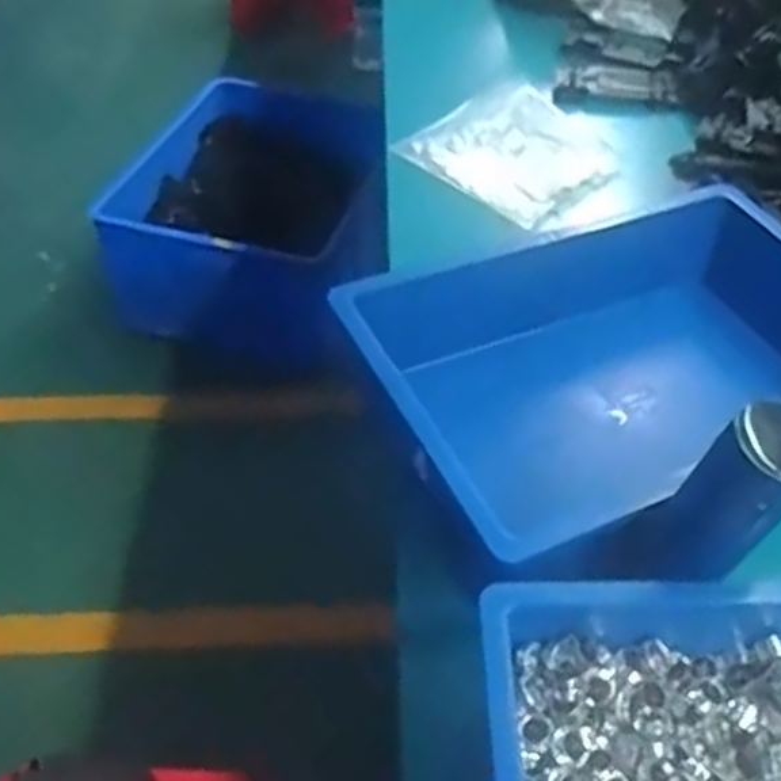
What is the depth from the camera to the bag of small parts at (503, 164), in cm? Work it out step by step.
Edge pixels: (390, 148), (617, 174)
True span across the line of sight ≈ 28.8 cm
Span in the image = √((617 - 390)² + (174 - 148)²) = 228 px
Focal length ≈ 950 px
Depth = focal length · true span / span in the image = 950 · 28.8 / 228 = 120.0 cm
